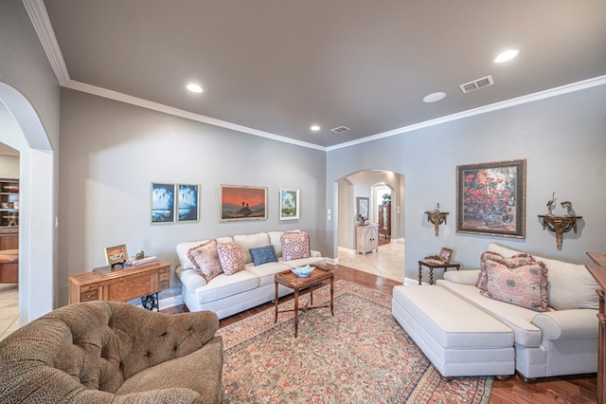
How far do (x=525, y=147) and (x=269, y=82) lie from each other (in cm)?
348

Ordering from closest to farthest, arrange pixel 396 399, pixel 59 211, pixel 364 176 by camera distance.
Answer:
pixel 396 399 < pixel 59 211 < pixel 364 176

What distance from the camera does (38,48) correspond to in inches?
70.6

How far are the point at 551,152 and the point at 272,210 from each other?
169 inches

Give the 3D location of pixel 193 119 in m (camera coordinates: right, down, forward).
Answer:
(-1.75, -1.31, 3.55)

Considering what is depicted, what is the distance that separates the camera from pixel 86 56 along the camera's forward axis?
2.14 m

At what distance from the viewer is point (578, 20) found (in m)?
1.71

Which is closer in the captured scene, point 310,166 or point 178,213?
point 178,213

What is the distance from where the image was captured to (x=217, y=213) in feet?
12.5

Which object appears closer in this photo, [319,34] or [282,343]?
[319,34]

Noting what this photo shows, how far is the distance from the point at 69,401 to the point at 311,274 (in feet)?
7.69

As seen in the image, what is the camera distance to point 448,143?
11.9 ft

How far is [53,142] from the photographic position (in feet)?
7.48

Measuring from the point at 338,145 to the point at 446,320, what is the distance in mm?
4127

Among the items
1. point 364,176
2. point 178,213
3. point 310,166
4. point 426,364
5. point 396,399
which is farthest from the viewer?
point 364,176

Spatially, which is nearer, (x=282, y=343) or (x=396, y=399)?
(x=396, y=399)

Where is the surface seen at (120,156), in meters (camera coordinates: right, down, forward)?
(-2.41, -0.61, 2.93)

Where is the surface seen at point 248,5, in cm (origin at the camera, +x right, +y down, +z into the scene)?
(-39, -141, 159)

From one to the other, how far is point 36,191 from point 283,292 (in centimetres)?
307

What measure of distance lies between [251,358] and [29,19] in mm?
3241

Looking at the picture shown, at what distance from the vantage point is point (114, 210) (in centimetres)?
288

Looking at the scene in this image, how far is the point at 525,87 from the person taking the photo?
270cm

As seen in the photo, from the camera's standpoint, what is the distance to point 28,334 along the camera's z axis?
909 millimetres
